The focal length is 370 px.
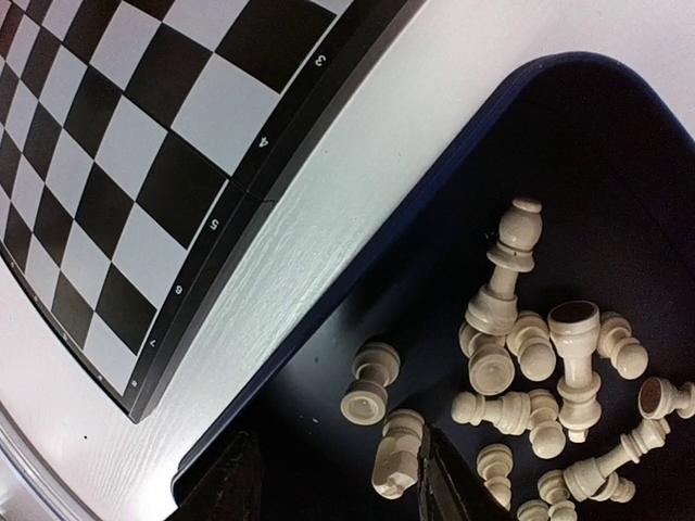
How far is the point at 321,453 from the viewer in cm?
15.1

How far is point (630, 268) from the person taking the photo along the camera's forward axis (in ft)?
0.34

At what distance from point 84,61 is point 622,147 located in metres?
0.22

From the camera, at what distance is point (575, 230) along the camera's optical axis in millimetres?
108

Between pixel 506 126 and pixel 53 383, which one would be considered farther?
pixel 53 383

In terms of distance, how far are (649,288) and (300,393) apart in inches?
5.65

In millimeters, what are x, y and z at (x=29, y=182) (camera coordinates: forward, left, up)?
(149, 165, 42)

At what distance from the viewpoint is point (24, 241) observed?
15.9 centimetres

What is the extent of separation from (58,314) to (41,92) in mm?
118

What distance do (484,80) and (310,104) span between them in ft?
0.19

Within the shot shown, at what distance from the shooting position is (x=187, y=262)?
5.15 inches

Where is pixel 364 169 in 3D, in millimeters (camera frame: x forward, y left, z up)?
(123, -8, 31)

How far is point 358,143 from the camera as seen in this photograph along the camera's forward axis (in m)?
0.12

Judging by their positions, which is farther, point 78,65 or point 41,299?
point 41,299

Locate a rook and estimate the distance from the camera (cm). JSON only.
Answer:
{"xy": [369, 385], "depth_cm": 10.9}

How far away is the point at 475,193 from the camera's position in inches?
4.49

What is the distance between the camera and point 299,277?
0.451ft

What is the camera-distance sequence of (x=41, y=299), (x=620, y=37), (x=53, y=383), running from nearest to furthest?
(x=620, y=37), (x=41, y=299), (x=53, y=383)
